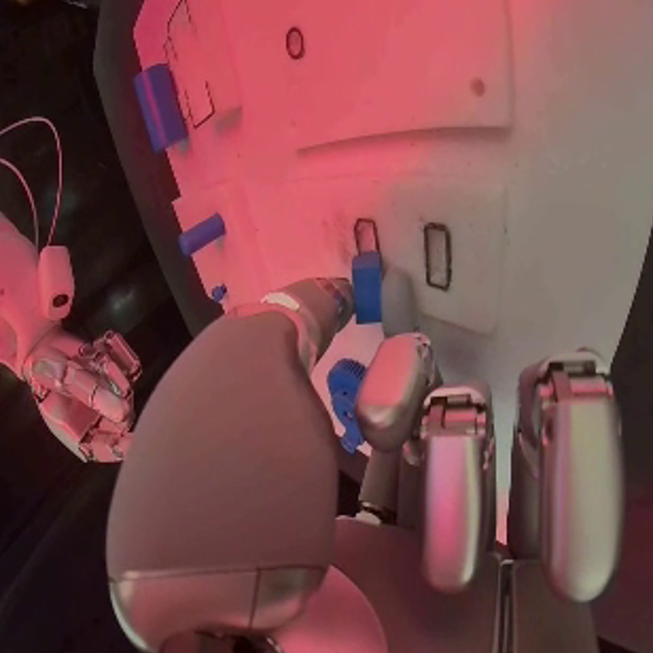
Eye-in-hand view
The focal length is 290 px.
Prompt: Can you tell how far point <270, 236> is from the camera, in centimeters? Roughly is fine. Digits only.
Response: 21

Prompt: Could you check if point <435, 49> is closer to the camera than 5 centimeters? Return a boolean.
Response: false

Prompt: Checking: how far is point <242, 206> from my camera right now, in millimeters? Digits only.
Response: 214

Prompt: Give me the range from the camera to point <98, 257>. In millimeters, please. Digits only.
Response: 870

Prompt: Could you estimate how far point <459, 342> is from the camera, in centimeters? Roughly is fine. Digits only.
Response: 14

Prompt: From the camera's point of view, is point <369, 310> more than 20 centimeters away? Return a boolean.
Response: false

